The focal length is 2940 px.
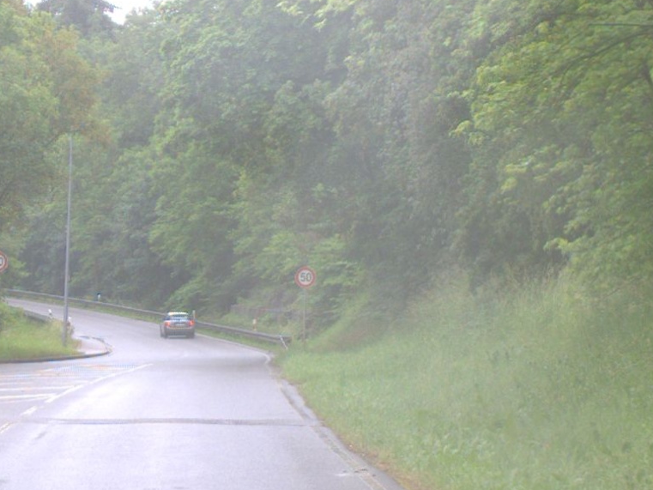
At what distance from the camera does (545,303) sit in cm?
4865

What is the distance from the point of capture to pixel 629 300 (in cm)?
3845

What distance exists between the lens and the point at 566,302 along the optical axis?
44870 mm

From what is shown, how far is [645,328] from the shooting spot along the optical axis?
34.9 m

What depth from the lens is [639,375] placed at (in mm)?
31011

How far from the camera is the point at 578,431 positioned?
27.0 m

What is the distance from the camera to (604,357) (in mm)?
35284

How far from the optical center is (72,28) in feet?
243
